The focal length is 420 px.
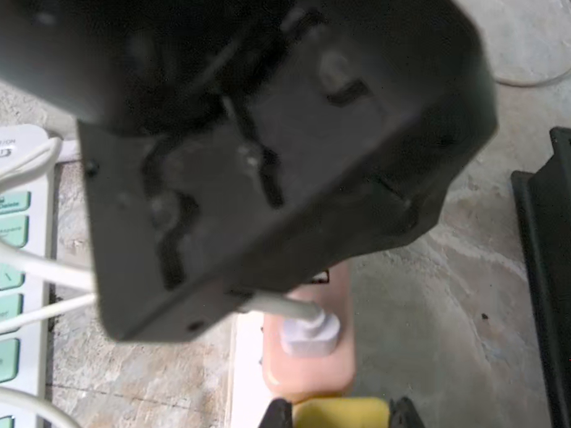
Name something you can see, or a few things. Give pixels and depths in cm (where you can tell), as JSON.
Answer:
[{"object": "white USB plug", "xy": [311, 331], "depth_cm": 9.8}, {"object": "yellow adapter", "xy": [338, 421], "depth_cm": 8.5}, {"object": "pink adapter", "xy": [311, 372], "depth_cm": 10.3}, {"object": "white cable", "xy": [34, 263]}]

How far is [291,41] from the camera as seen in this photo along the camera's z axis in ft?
0.197

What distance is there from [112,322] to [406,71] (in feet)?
0.175

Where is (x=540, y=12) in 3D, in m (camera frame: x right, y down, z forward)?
(0.194, -0.144, 0.287)

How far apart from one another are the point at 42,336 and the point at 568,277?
220 mm

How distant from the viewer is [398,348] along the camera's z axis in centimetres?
18.5

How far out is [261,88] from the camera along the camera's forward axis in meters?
0.063

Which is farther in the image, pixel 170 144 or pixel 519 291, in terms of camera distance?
pixel 519 291

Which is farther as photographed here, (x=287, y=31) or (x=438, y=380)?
(x=438, y=380)

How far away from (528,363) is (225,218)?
0.181 m

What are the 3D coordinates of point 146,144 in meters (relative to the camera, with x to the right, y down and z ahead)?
(-0.023, -0.011, 0.073)

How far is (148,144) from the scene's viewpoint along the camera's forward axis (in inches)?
2.86

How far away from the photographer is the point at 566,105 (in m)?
0.249

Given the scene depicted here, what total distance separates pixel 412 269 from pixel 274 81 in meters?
0.158

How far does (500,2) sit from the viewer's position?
0.951ft

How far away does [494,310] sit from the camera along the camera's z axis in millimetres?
192

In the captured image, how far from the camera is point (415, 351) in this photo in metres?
0.184

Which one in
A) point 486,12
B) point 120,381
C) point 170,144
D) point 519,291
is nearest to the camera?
point 170,144
